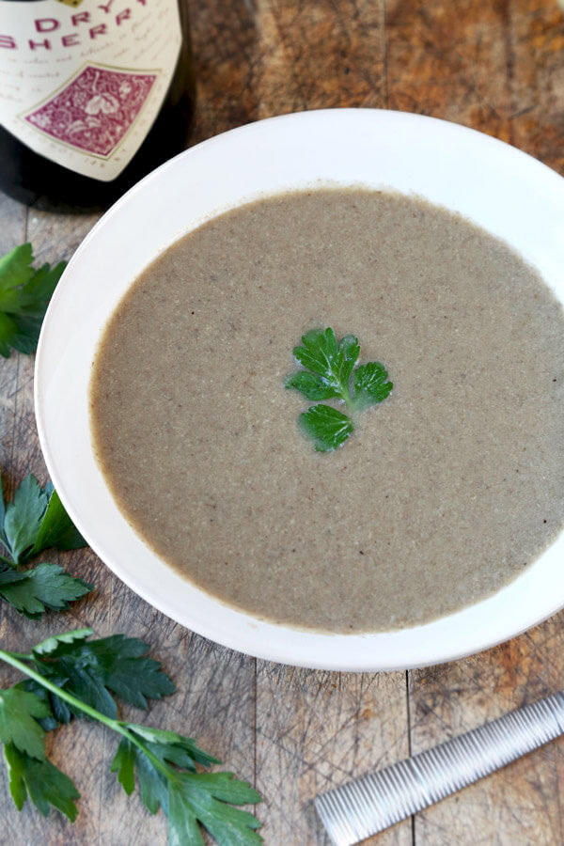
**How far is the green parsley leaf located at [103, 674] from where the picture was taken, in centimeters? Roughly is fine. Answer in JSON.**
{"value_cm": 53}

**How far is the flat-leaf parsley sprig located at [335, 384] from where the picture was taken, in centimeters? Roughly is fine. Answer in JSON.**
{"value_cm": 55}

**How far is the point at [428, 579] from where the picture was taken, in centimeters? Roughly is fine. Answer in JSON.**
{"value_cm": 53}

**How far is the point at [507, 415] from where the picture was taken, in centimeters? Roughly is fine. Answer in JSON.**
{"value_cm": 55}

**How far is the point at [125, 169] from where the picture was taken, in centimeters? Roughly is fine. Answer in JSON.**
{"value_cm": 60}

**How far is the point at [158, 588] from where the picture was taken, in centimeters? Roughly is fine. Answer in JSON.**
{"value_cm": 52}

